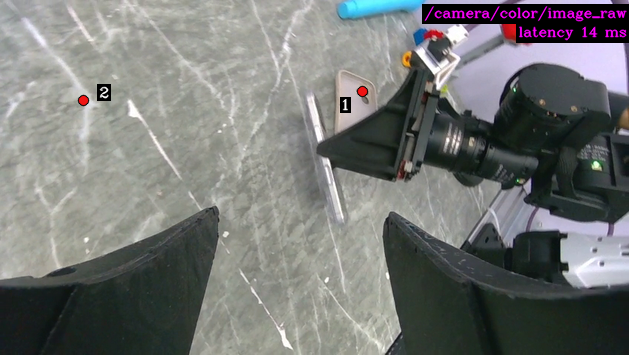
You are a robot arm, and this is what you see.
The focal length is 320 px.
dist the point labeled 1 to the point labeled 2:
0.38 m
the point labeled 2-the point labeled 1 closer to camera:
the point labeled 2
